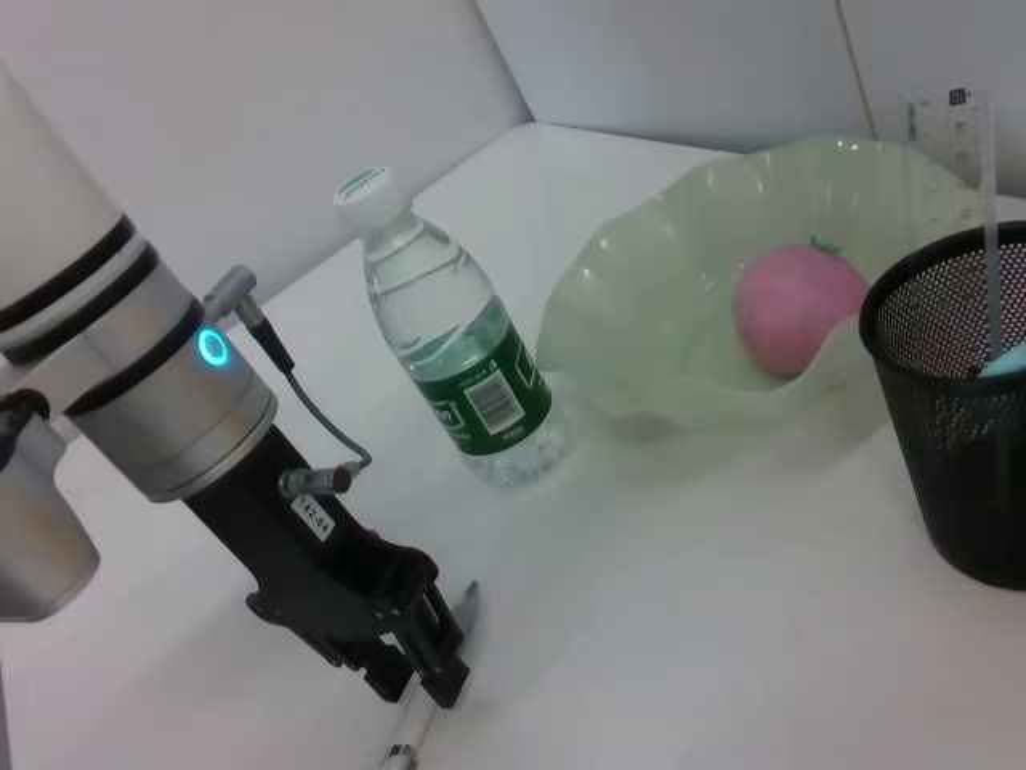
Suppose the peach and the bottle at [451, 352] swapped positions. From the camera's view, which side of the bottle at [451, 352] would the peach sit on, left or right?
Answer: left
If a spotlight sweeping sideways lit the bottle at [451, 352] first and then the peach, which way was it moving, left or right?
Answer: right
